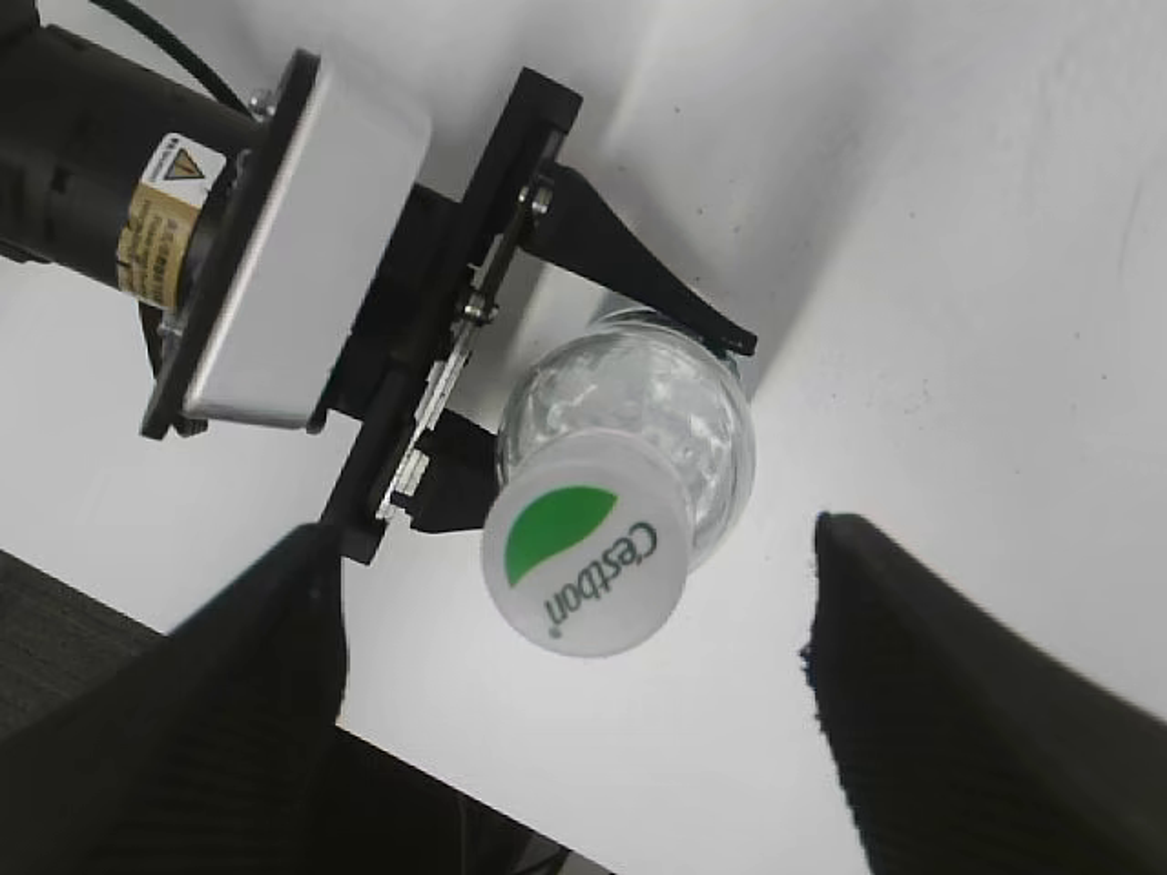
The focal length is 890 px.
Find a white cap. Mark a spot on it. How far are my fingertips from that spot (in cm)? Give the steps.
Where the fingertips would meet: at (579, 591), depth ≈ 12.1 cm
White cap: at (589, 533), depth ≈ 12.7 cm
Forward = object depth - fingertip depth = 12.7 - 12.1 = 0.6 cm
Right of the fingertips ≈ 0.1 cm
Down from the fingertips ≈ -0.7 cm
Distance = sqrt(forward^2 + right^2 + down^2) = sqrt(0.6^2 + 0.1^2 + (-0.7)^2) = 0.9 cm
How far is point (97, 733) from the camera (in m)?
0.07
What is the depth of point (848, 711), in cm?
10.6
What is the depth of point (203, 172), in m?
0.22
